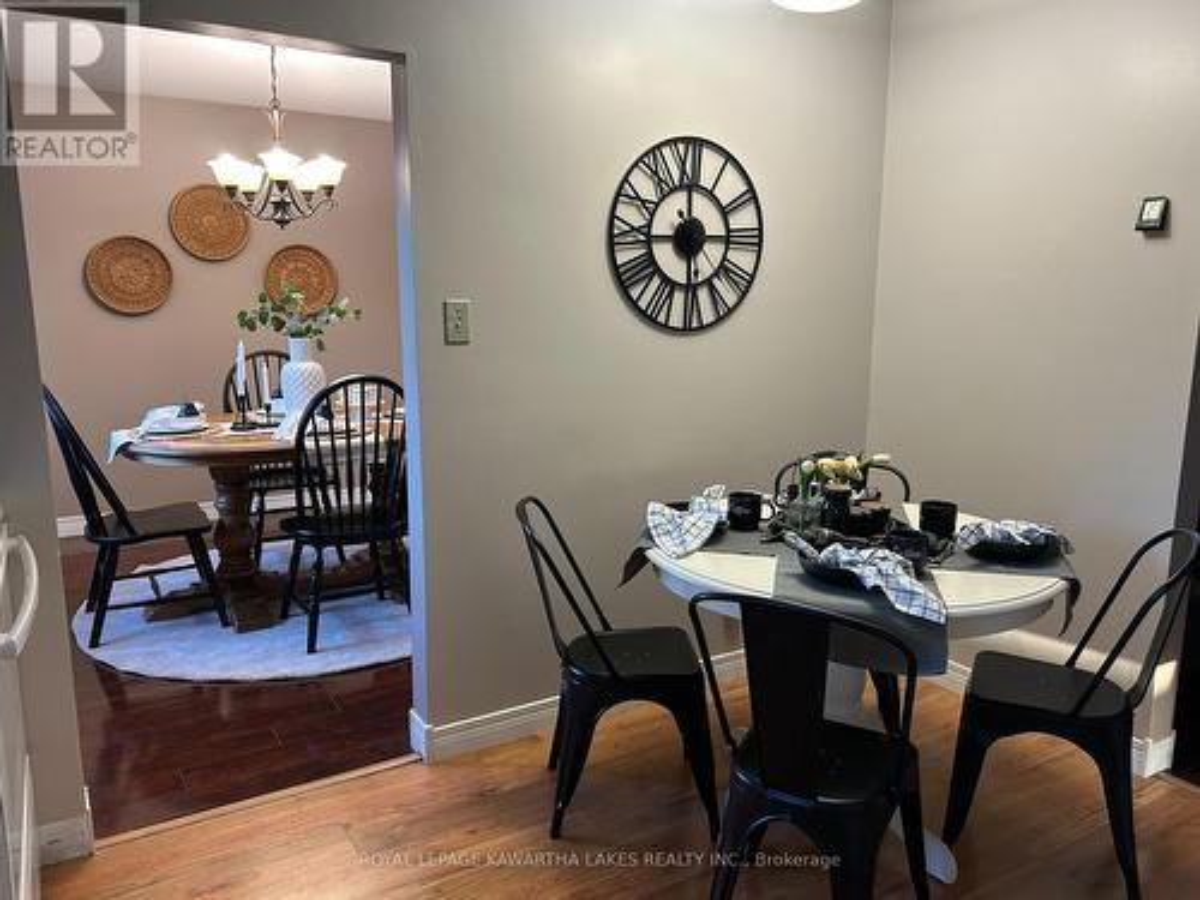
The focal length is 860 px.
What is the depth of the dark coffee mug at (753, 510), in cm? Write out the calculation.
Endpoints: (727, 511), (773, 511)
Actual size ≈ 11.7 cm
Size in pixels = 773 - 727 = 46 px
Distance from the camera = focal length · actual size / size in pixels = 860 · 11.7 / 46 = 218.7 cm
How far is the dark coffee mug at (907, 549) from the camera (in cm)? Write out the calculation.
Endpoints: (887, 533), (927, 565)
Actual size ≈ 11.7 cm
Size in pixels = √((927 - 887)² + (565 - 533)²) = 51 px
Distance from the camera = focal length · actual size / size in pixels = 860 · 11.7 / 51 = 197.3 cm
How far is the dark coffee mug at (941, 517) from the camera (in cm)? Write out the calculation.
Endpoints: (939, 499), (939, 539)
Actual size ≈ 9.7 cm
Size in pixels = 539 - 499 = 40 px
Distance from the camera = focal length · actual size / size in pixels = 860 · 9.7 / 40 = 208.6 cm
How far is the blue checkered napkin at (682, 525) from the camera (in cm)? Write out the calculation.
Endpoints: (648, 530), (728, 509)
Actual size ≈ 20.5 cm
Size in pixels = √((728 - 648)² + (530 - 509)²) = 83 px
Distance from the camera = focal length · actual size / size in pixels = 860 · 20.5 / 83 = 212.4 cm
